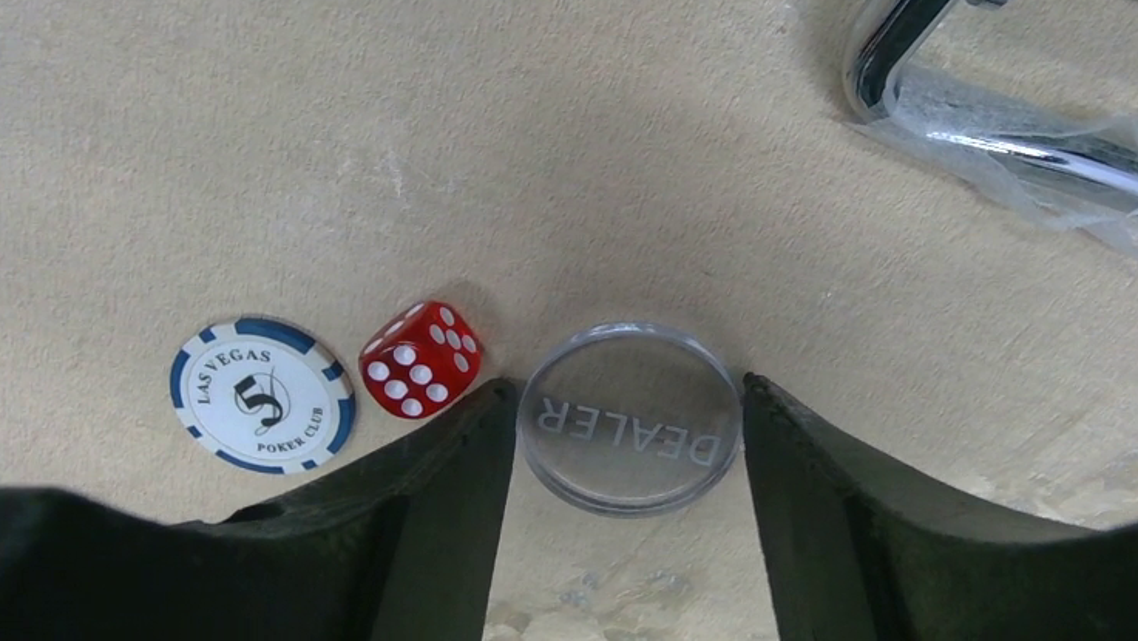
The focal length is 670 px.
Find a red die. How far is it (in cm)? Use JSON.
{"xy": [419, 359], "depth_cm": 12.8}
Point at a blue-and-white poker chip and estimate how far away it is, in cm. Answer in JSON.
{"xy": [260, 382], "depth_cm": 14.7}
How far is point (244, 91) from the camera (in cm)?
12.5
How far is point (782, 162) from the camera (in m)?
0.131
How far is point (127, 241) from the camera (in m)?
0.136
